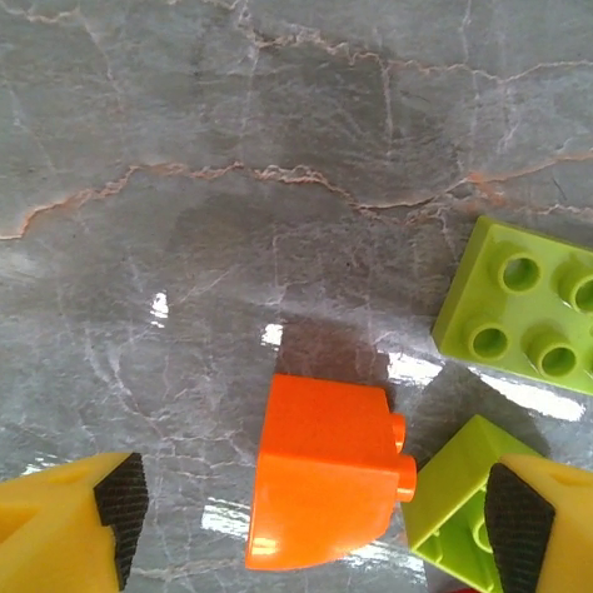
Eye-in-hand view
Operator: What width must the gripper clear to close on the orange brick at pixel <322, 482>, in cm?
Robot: 3 centimetres
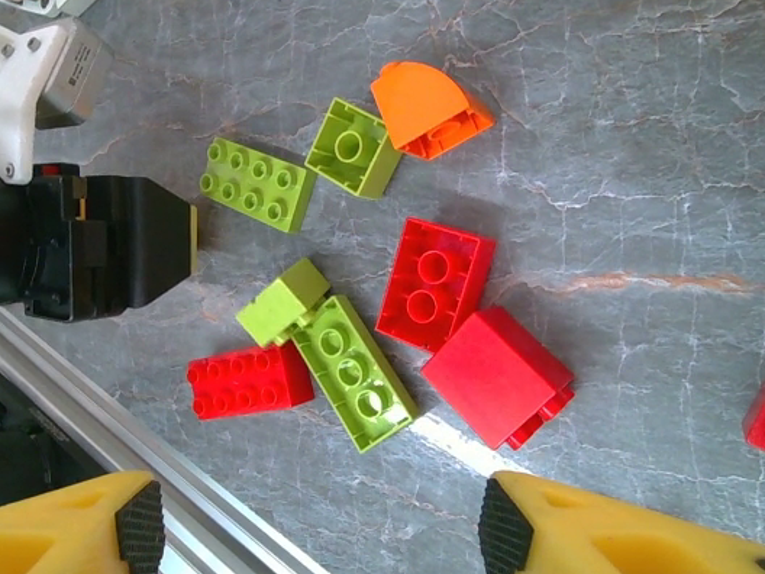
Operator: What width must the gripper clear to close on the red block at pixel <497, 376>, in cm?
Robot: 4 centimetres
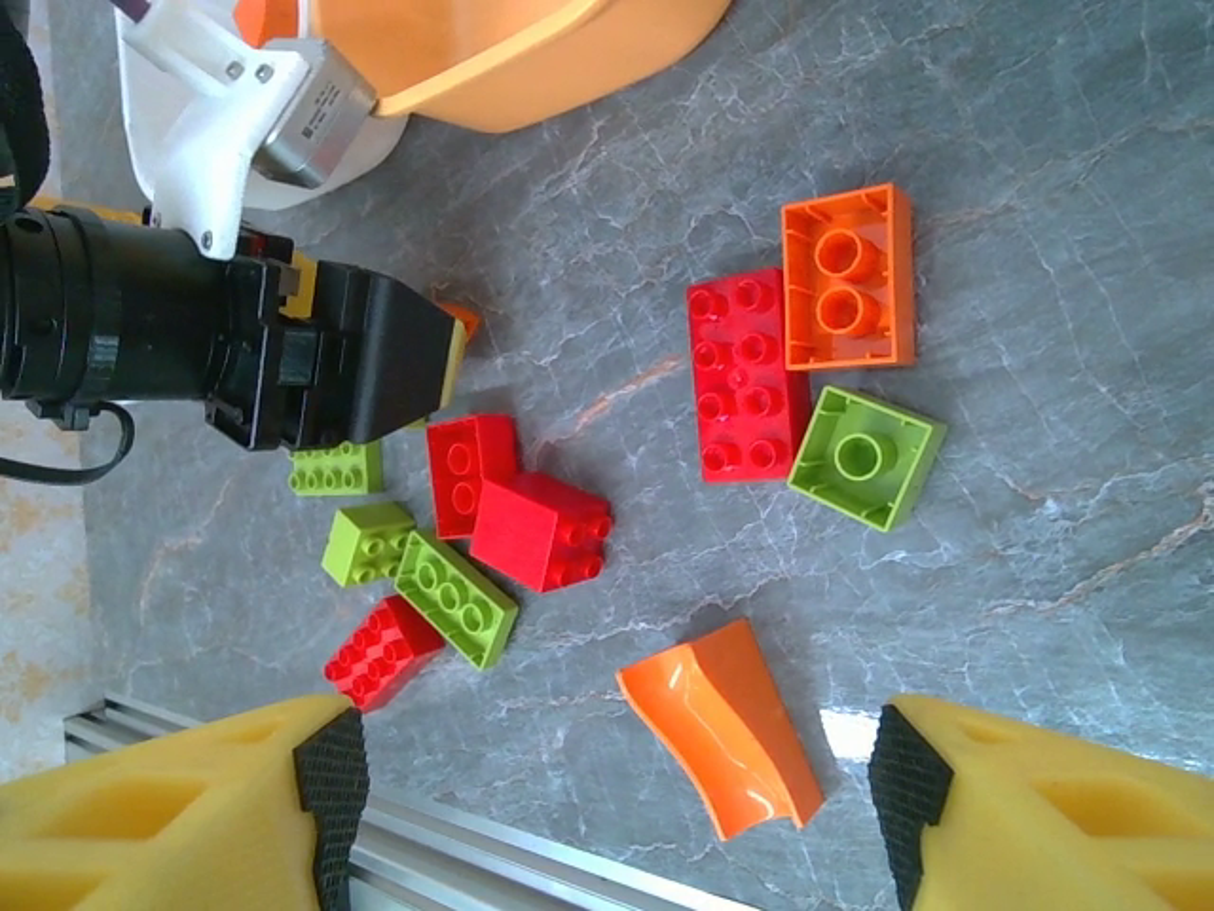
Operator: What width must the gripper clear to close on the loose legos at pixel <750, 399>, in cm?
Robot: 3 centimetres
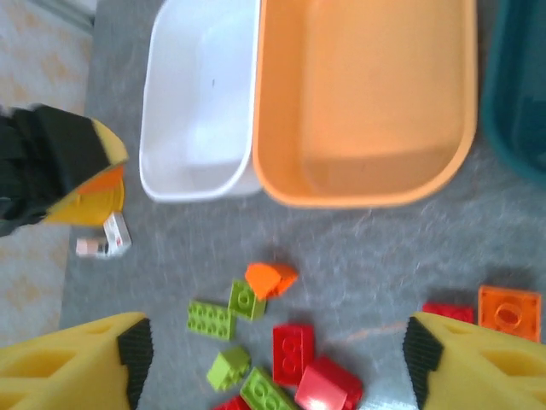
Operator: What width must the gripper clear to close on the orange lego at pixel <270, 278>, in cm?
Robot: 5 centimetres
